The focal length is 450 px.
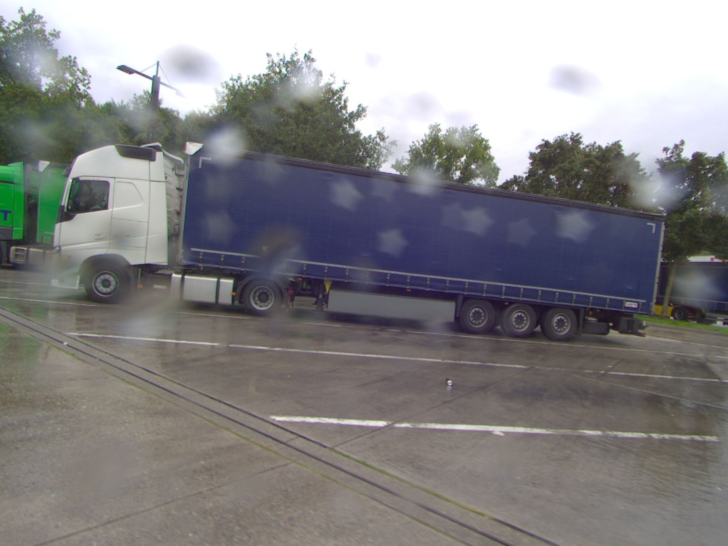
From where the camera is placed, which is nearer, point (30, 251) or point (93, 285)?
point (93, 285)

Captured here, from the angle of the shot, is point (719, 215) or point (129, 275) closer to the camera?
point (129, 275)

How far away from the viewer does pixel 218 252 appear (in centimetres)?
1154

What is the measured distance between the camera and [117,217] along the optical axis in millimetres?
11402

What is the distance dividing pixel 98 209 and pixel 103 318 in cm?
344

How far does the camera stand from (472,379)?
12.4m

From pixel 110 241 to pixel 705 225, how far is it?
30696 millimetres

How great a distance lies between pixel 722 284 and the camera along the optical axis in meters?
25.9

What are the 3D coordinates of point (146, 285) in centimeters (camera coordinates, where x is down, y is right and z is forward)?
(32, -543, 1169)

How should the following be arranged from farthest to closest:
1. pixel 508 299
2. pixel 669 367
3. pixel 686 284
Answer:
pixel 686 284, pixel 508 299, pixel 669 367

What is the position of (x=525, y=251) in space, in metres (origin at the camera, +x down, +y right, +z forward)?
(-0.57, 4.60, 12.46)

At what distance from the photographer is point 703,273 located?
27311 millimetres

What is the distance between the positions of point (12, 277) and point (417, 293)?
15.0 metres

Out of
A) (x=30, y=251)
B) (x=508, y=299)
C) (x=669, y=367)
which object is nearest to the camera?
(x=669, y=367)

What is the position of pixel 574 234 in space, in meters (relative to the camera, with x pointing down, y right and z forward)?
(-1.07, 6.09, 12.62)

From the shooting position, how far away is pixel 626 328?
1302 cm

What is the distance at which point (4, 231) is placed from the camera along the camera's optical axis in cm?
1743

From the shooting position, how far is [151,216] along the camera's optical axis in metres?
11.5

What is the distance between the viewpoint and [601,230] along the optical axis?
41.7 ft

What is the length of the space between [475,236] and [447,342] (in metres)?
3.40

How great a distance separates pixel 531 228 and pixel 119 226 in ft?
35.1

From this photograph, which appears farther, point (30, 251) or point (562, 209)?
point (30, 251)

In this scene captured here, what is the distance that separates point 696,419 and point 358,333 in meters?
6.98
